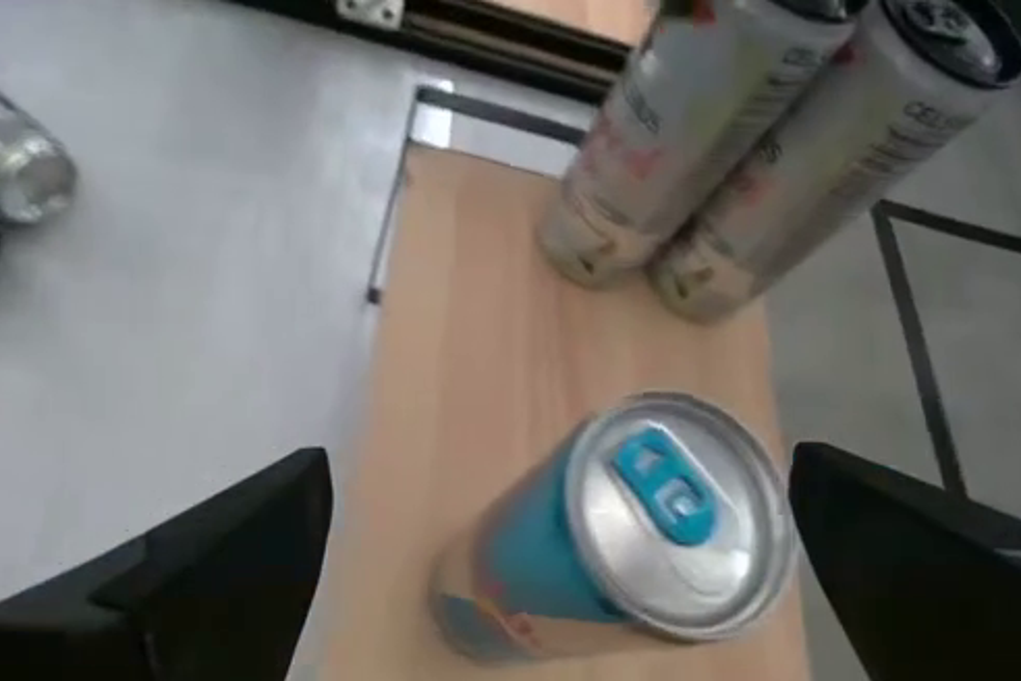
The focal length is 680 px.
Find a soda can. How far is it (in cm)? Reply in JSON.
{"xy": [629, 551], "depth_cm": 13.6}
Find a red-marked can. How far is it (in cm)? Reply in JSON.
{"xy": [727, 61], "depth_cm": 20.9}
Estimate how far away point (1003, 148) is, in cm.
242.4
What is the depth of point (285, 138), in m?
0.495
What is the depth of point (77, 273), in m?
0.408
